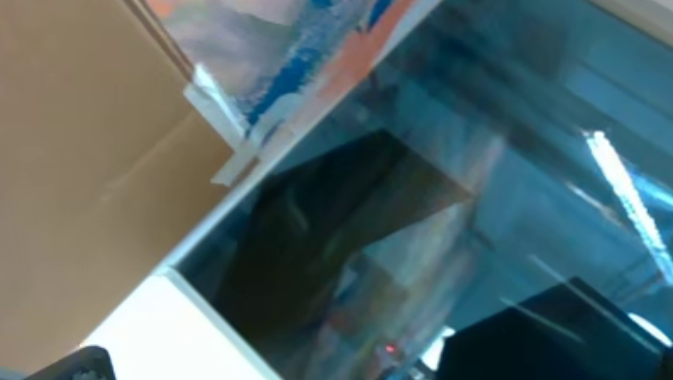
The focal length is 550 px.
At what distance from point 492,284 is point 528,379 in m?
0.152

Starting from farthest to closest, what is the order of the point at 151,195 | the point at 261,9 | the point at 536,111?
the point at 536,111 > the point at 151,195 > the point at 261,9

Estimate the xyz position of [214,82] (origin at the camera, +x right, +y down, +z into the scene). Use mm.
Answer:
(-161, -143, 747)

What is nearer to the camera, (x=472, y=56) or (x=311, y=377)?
(x=311, y=377)

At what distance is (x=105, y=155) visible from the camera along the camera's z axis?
68.6 cm

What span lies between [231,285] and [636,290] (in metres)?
0.660

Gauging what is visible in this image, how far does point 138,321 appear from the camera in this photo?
0.909 meters

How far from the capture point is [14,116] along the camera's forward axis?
562mm

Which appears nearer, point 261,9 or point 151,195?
point 261,9

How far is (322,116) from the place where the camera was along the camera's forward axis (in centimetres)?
101.3

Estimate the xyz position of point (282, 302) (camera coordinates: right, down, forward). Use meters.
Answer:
(-0.086, 0.184, 0.912)

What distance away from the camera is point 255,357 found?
2.853ft

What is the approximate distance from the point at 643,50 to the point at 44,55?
977mm

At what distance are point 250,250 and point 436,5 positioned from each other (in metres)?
0.595

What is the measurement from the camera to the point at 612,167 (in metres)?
0.922

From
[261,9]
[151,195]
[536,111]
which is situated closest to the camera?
[261,9]

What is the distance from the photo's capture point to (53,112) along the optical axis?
59.4 centimetres

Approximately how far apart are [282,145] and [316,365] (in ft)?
1.220

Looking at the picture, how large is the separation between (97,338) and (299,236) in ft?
1.158

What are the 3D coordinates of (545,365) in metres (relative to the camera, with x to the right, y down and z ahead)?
(0.319, 0.268, 0.818)

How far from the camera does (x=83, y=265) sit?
0.782m

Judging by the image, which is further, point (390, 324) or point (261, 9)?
point (390, 324)

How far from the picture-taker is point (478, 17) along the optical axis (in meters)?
1.064
